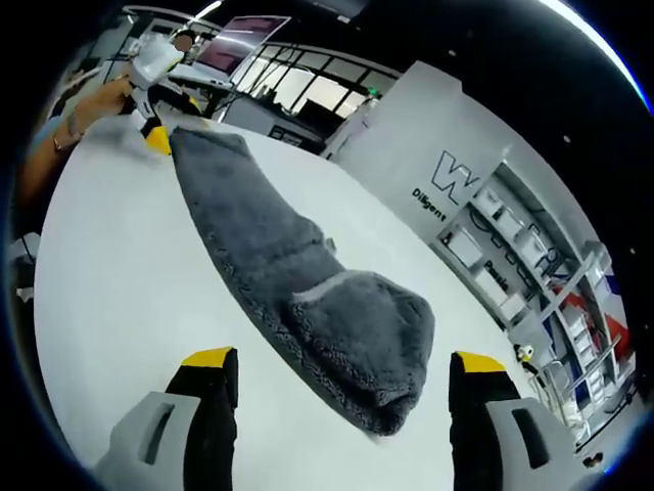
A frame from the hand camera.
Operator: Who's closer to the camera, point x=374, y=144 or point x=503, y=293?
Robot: point x=503, y=293
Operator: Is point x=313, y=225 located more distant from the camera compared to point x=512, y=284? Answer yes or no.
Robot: no
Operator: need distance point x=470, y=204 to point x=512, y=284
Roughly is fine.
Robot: roughly 4 ft
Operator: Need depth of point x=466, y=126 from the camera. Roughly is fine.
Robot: roughly 7 ft
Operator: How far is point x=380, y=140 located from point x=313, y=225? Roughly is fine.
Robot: roughly 9 ft
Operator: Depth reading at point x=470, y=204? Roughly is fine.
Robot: roughly 7 ft
